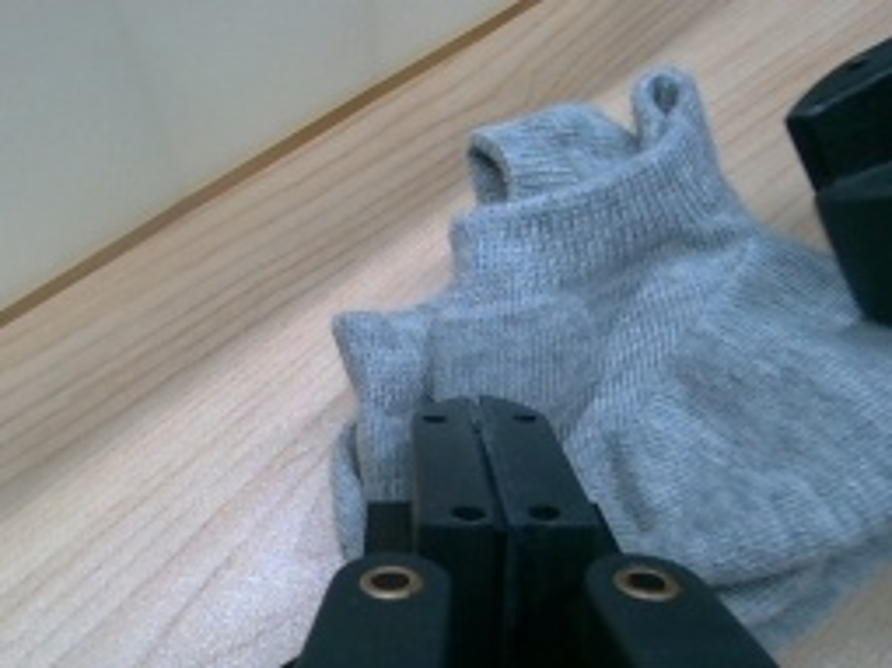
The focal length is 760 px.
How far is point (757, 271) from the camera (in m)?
0.10
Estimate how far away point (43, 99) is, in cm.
13.1
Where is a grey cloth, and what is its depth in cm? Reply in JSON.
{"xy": [781, 428], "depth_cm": 8.9}
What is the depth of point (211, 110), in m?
0.16
